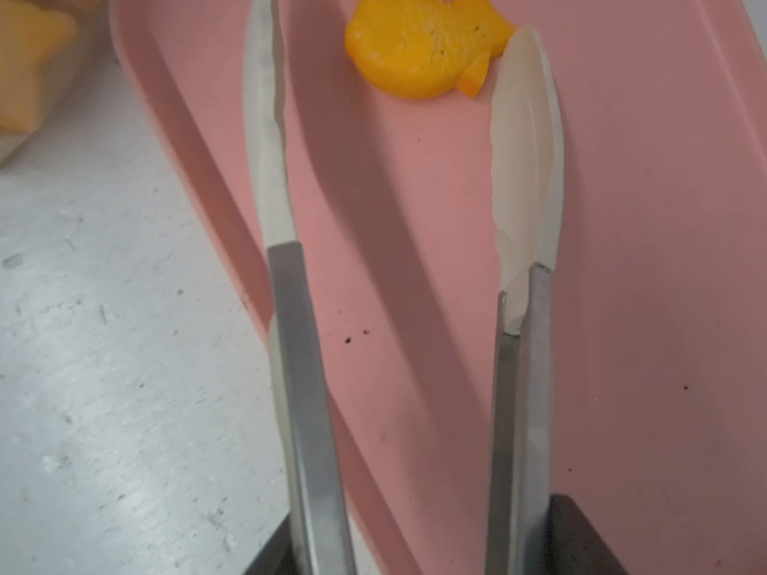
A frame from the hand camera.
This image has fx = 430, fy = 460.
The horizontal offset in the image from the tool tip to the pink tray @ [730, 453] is 14 centimeters right.
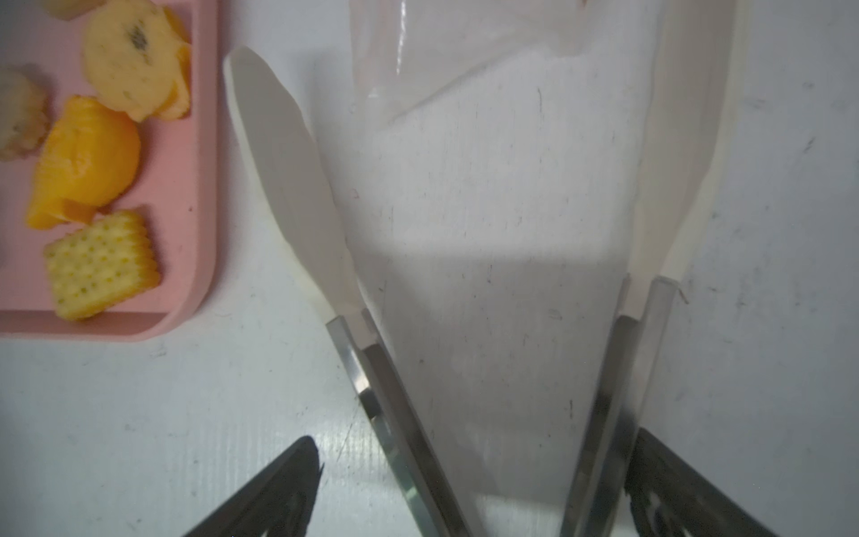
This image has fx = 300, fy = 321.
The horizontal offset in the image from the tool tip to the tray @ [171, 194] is 12 centimeters left.
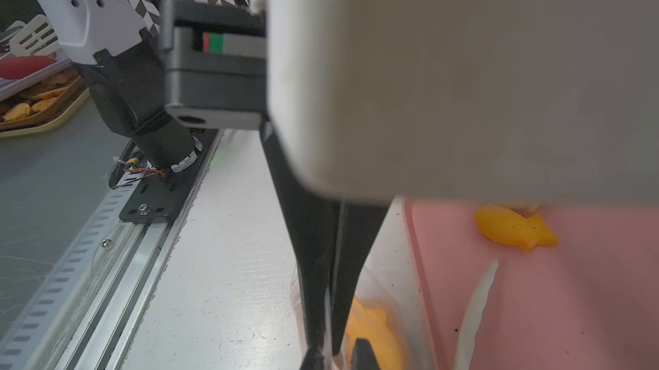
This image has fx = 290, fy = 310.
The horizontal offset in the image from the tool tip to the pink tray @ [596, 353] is 18 centimeters right.
